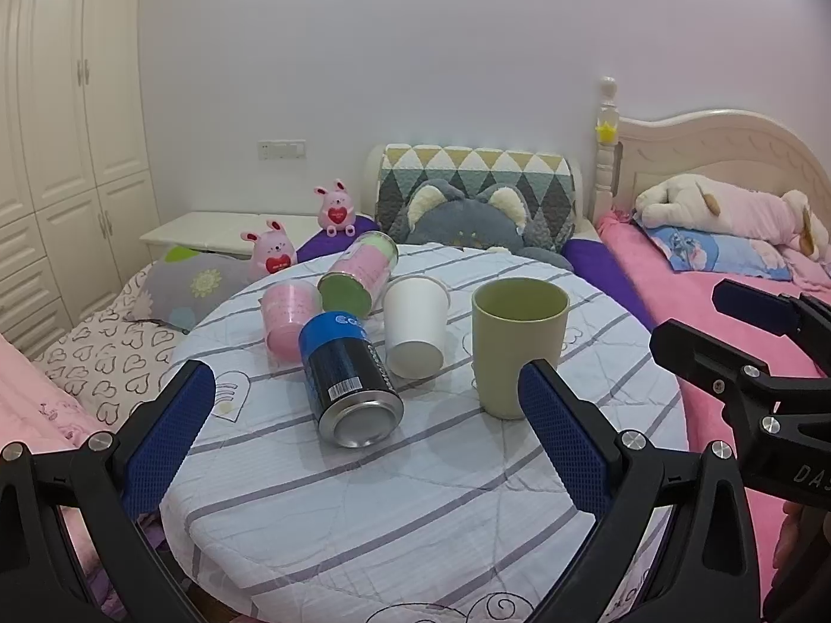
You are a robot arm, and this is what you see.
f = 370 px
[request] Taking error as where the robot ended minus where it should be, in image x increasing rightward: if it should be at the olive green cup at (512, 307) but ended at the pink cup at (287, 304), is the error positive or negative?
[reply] Negative
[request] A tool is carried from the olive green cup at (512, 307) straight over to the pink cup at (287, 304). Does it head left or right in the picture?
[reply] Left
